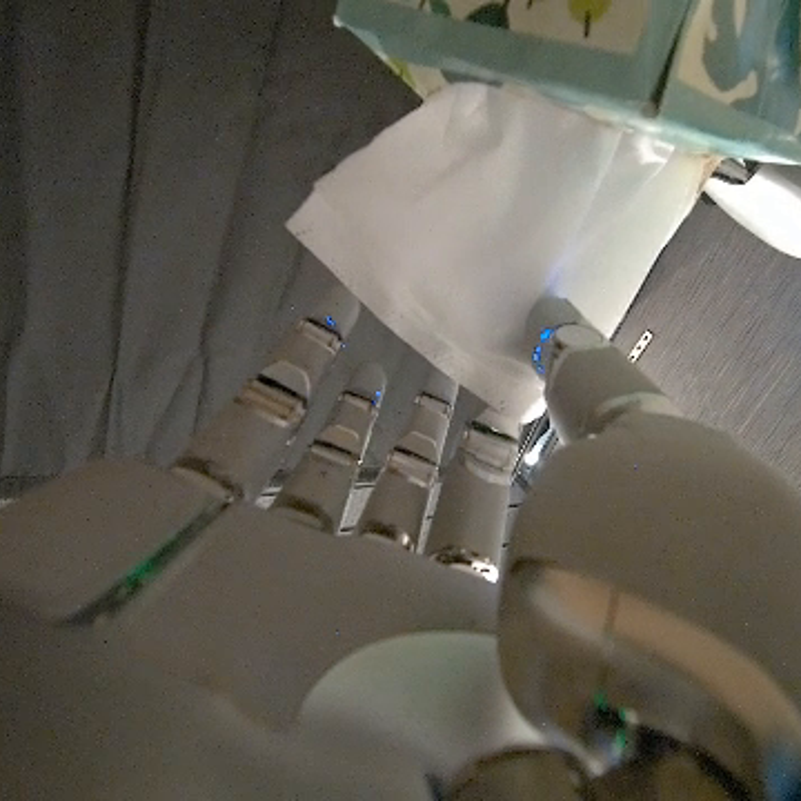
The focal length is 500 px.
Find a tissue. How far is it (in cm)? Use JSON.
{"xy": [470, 234], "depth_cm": 12.2}
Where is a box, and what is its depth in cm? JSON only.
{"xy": [559, 54], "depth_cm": 9.2}
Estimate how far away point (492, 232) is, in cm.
12.2
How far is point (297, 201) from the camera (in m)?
0.59
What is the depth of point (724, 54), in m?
0.10
